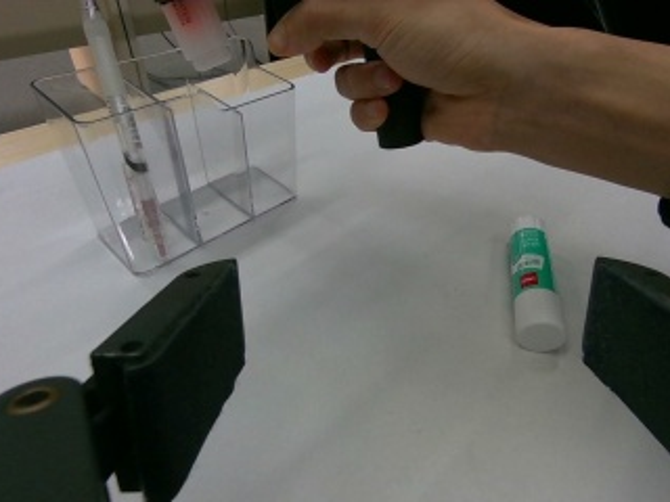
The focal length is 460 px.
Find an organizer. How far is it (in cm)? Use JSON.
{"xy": [214, 118], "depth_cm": 25.4}
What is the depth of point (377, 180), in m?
0.374
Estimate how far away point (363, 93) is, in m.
0.218
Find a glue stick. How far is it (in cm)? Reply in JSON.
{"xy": [541, 337], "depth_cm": 24.6}
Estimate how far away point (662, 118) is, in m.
0.174
